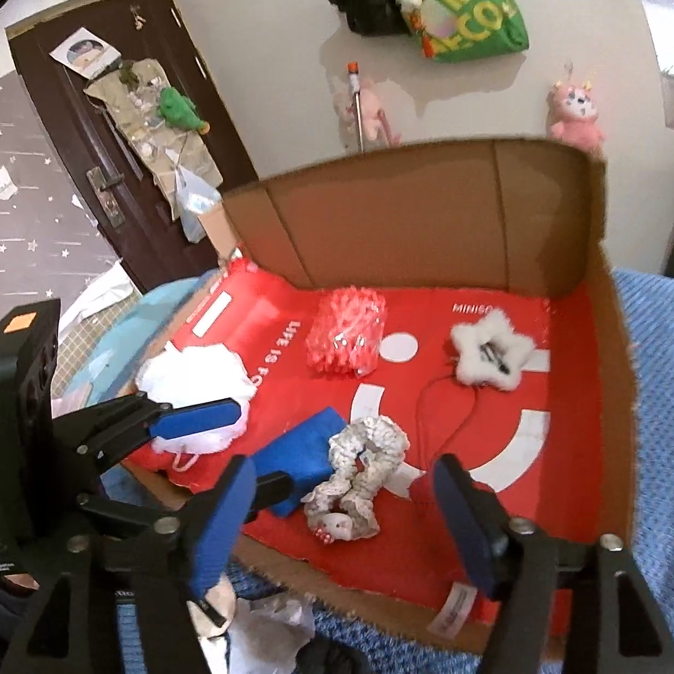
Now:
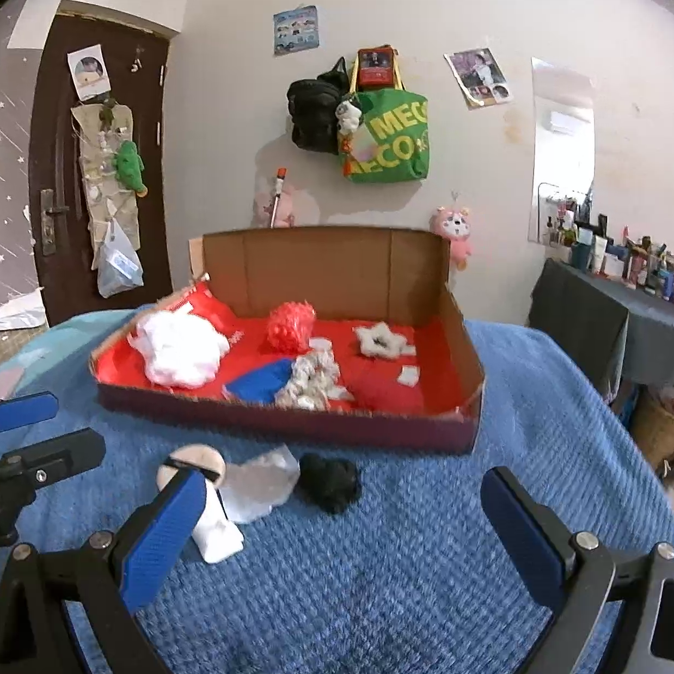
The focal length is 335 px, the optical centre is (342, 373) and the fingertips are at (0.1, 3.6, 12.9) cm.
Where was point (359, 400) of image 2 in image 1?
[427, 517]
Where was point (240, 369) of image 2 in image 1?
[269, 427]
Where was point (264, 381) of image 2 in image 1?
[295, 461]
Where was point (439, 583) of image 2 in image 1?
out of view
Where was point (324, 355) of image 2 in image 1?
[376, 428]
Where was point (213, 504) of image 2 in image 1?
[211, 663]
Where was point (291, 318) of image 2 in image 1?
[338, 331]
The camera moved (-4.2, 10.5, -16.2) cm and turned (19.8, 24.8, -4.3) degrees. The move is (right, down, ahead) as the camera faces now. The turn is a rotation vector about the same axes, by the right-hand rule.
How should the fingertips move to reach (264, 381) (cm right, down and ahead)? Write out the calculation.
In image 1: (295, 461)
Lens distortion: small
With the camera's turn undone = (295, 461) rotated by (-19.8, -24.8, 4.3) degrees = (80, 629)
Shift in y = 629 − 381 = 248 px
Pixels from centre = 629 − 373 = 256 px
Depth = (focal length × move down − pixels from centre × move ahead) / shift = (335 × 10.5 − 256 × (-16.2)) / 248 = (3517.5 − (-4147.2)) / 248 = 7664.7 / 248 = 30.9 cm
Right of the camera = (x − centre x) × depth / focal length = (264 − 342) × 30.9 / 335 = -7.2 cm
Down from the camera = (y − centre y) × depth / focal length = (381 − 373) × 30.9 / 335 = 0.7 cm
Offset = (right, down, depth) − fingertips = (-7.2, 0.7, 30.9) − (0.1, 3.6, 12.9) = (-7.3, -2.9, 18.0) cm
Is that point where the fingertips would close? no
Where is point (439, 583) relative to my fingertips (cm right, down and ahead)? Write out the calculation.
In image 1: out of view, so can't triangulate
Depth by eye ≈ 15.4 cm
Right of the camera ≈ 5.4 cm
Down from the camera ≈ 11.7 cm
Offset = (right, down, depth) − fingertips = (5.4, 11.7, 15.4) − (0.1, 3.6, 12.9) = (5.3, 8.1, 2.5) cm
Is that point where the fingertips would close? no
